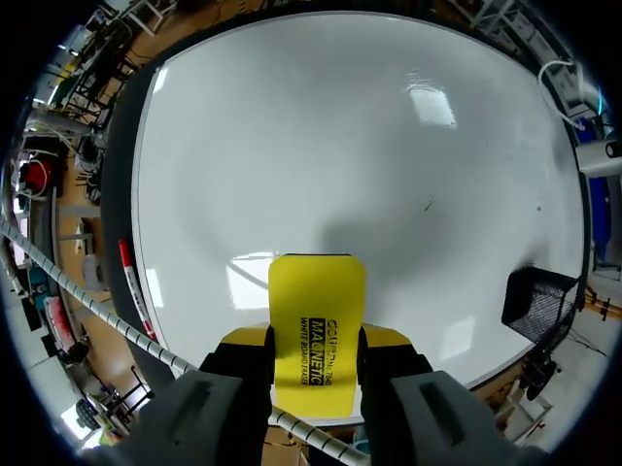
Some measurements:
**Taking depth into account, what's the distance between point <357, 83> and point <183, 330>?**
34.1 cm

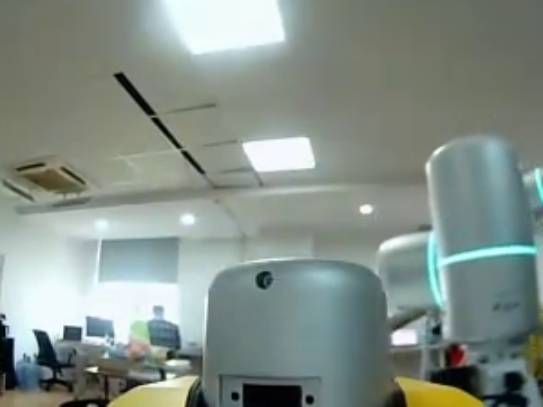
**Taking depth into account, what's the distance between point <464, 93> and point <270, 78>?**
147.7 cm

